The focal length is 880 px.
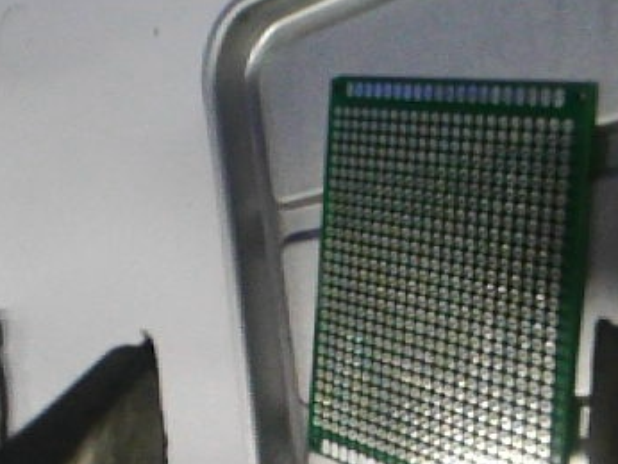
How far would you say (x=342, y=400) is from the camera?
0.605 feet

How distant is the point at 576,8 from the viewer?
143 mm

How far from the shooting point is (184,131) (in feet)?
0.73

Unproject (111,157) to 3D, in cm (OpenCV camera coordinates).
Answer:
(-5.5, -2.1, 24.7)

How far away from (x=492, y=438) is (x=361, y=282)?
0.04 metres

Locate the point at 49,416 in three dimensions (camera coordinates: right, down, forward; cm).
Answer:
(-2.7, 1.9, 9.7)

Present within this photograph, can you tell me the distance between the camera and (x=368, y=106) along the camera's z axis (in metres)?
0.17

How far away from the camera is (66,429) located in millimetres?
94

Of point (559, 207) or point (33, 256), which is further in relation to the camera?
point (33, 256)

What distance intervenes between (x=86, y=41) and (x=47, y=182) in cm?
4.6

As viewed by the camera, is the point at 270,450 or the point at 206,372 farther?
the point at 206,372

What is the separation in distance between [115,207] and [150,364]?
138mm

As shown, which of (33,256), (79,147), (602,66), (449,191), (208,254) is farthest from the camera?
(33,256)

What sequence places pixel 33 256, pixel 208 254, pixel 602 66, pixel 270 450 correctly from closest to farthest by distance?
pixel 602 66 → pixel 270 450 → pixel 208 254 → pixel 33 256

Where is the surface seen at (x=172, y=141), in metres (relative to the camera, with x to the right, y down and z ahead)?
(-0.035, -0.023, 0.227)

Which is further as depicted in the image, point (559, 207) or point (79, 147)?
point (79, 147)

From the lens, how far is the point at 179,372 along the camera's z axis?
229mm

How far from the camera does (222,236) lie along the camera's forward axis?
0.706ft

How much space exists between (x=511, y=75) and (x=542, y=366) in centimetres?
5.1

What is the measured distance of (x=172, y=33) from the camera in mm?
225

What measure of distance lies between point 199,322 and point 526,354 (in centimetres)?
9.5

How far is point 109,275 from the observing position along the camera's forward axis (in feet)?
0.82
